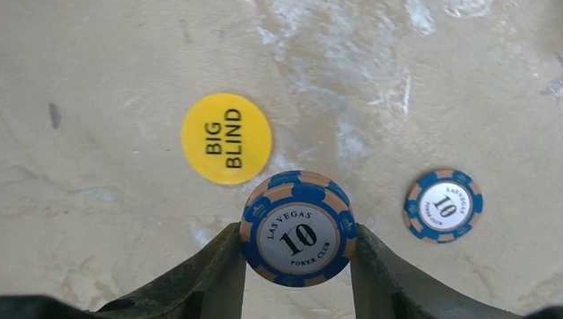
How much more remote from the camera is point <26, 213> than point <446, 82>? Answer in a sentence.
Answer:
Relative to point <446, 82>, point <26, 213> is further back by 0.047 meters.
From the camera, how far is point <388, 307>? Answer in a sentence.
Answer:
Along the camera's viewing axis, point <388, 307> is 0.083 meters out.
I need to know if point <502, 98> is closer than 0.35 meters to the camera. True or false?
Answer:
true
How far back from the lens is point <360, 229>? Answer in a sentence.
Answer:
Point <360, 229> appears at a camera distance of 0.129 meters.
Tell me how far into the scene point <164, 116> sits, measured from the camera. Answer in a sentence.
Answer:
Point <164, 116> sits 0.219 meters from the camera.
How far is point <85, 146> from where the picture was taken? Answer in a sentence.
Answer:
Point <85, 146> is at a depth of 0.228 meters.
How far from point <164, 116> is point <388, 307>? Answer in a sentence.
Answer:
The direct distance between point <388, 307> and point <164, 116> works out to 0.172 meters.
